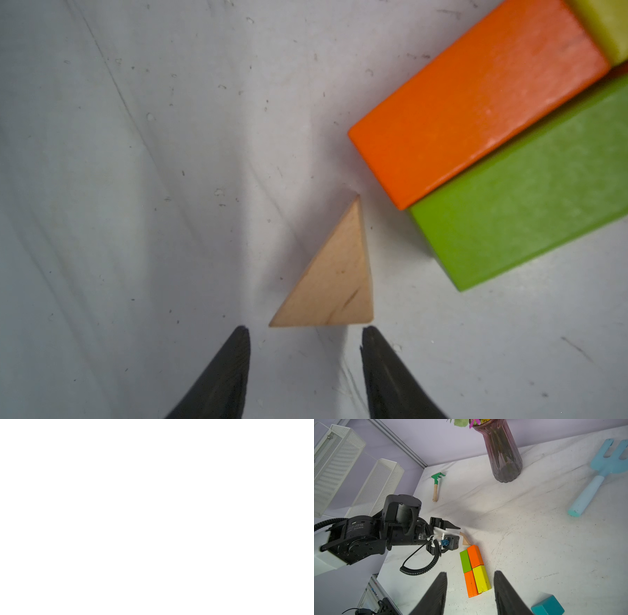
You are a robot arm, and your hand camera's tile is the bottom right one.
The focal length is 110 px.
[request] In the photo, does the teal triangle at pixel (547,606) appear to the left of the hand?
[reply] No.
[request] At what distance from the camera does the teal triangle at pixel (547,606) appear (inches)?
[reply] 9.0 inches.
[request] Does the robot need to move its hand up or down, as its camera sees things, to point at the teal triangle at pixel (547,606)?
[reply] Down.
